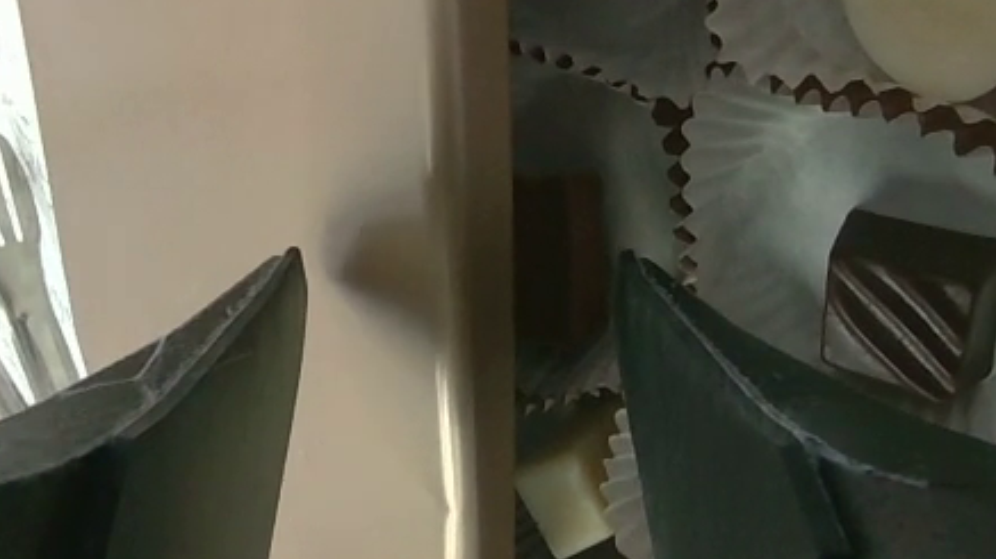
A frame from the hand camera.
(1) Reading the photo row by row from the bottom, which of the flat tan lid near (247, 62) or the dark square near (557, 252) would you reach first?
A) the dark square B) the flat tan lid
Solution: A) the dark square
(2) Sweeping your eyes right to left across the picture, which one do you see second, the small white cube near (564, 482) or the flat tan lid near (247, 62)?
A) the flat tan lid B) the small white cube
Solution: A) the flat tan lid
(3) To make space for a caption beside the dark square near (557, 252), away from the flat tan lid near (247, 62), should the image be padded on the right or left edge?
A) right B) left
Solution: A) right
